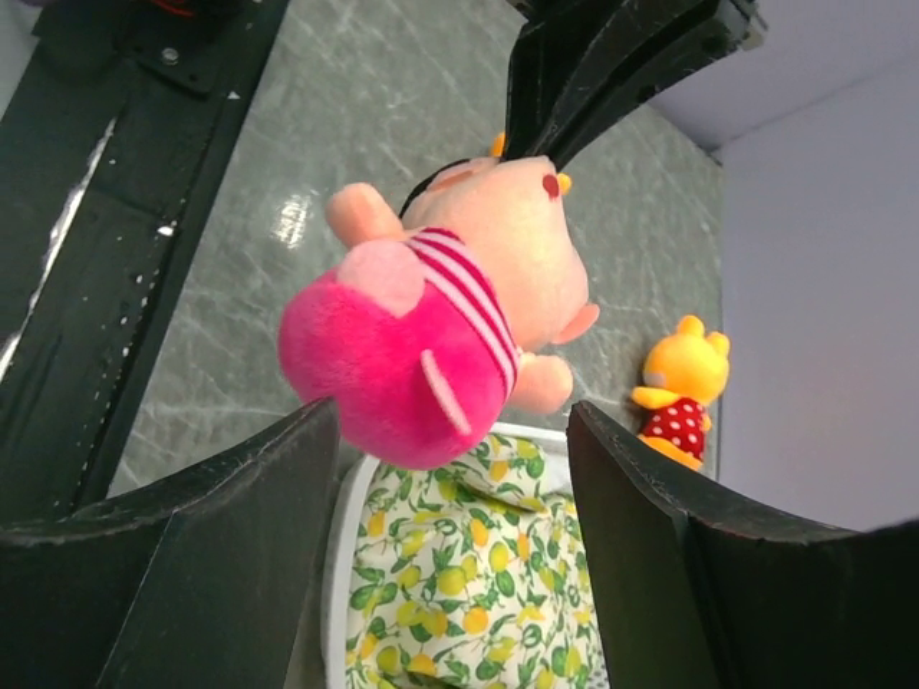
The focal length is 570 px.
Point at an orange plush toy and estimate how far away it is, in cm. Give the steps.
Position in the image: (687, 366)
Endpoints: (644, 378), (715, 399)
Apparent span = √((715 − 644)² + (399 − 378)²) = 74 px
True span ≈ 8.7 cm
Distance from the camera = focal length × true span / apparent span = 570 × 8.7 / 74 = 67.0 cm
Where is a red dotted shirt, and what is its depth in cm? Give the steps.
Position in the image: (678, 422)
Endpoints: (655, 411), (703, 433)
Apparent span = √((703 − 655)² + (433 − 411)²) = 53 px
True span ≈ 5.9 cm
Distance from the camera = focal length × true span / apparent span = 570 × 5.9 / 53 = 63.5 cm
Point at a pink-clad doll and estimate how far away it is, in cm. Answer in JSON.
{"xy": [420, 333], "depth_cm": 19.0}
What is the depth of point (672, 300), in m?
0.795
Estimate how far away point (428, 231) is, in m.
0.232
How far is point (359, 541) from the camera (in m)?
0.391
